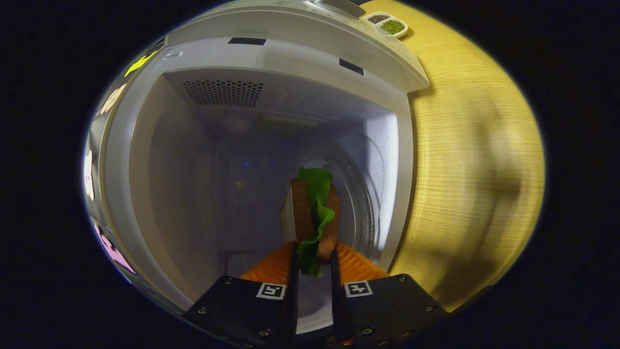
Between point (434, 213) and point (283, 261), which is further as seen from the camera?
point (434, 213)

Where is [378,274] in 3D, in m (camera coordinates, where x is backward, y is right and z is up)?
(-0.073, 0.043, -0.069)

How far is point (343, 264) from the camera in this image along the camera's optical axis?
3.54 inches

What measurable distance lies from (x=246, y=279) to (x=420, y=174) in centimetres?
19.3

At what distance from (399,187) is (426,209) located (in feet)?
0.18

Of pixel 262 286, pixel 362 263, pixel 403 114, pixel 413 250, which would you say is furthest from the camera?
pixel 413 250

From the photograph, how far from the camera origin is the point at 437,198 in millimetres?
121

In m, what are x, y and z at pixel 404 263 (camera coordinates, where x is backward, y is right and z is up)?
(-0.154, 0.131, -0.136)

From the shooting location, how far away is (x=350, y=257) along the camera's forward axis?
0.322 ft

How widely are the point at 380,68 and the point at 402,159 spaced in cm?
9.1

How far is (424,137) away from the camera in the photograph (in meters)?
0.13

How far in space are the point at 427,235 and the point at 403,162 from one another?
4.17 inches

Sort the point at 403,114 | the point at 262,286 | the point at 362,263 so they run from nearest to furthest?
the point at 262,286 < the point at 362,263 < the point at 403,114

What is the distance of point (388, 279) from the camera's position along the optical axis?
0.06 meters

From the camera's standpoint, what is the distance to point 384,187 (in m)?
0.13

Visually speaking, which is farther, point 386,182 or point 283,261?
point 386,182

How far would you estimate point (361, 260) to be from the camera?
0.09 metres

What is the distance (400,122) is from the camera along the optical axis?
11.2 cm

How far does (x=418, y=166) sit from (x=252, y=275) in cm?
19.3

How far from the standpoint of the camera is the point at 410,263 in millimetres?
146

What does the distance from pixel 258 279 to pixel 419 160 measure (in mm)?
193

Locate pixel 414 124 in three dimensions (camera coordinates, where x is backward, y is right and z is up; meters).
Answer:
(-0.140, 0.121, 0.070)
